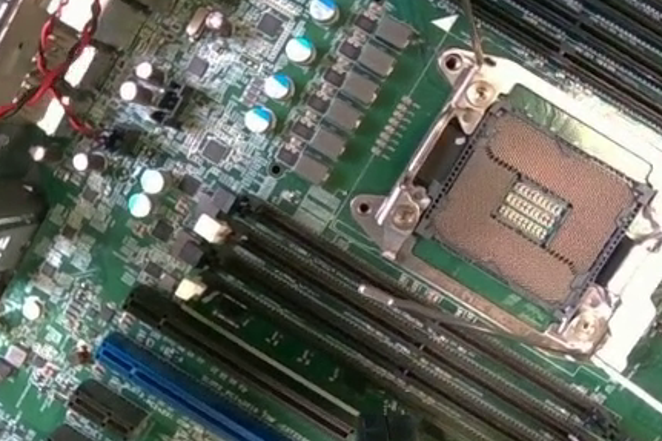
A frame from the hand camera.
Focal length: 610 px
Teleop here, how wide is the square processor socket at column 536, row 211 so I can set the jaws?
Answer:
58mm
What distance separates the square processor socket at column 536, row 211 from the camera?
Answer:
200mm
